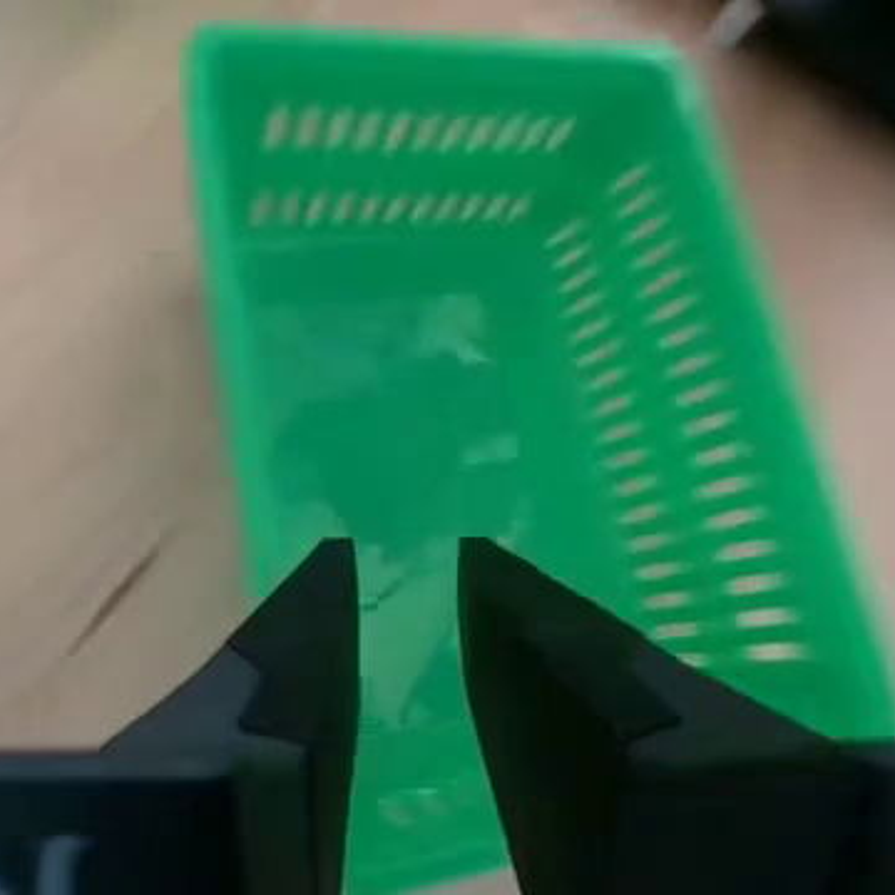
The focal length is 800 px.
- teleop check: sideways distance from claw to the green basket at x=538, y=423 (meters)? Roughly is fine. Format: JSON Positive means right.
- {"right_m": 0.04}
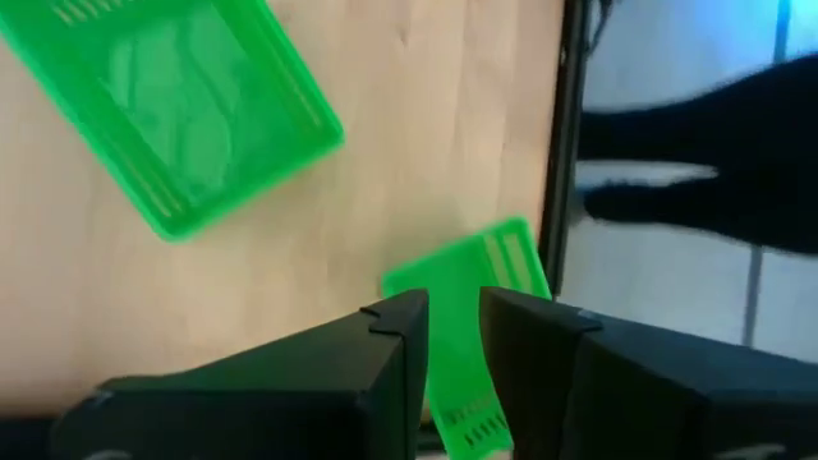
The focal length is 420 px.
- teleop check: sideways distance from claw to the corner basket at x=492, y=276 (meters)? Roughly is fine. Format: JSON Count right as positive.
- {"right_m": 0.05}
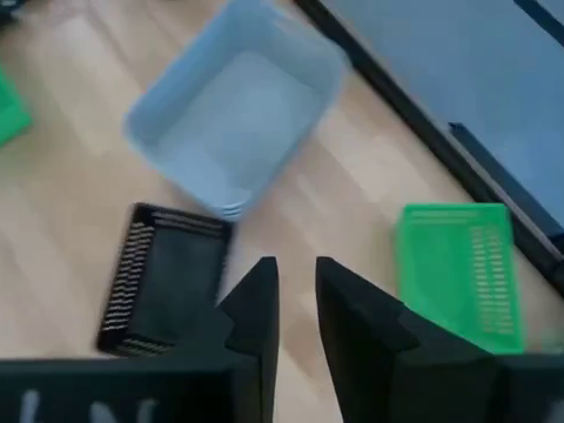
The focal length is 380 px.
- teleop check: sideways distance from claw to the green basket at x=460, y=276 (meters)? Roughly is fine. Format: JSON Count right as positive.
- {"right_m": 0.22}
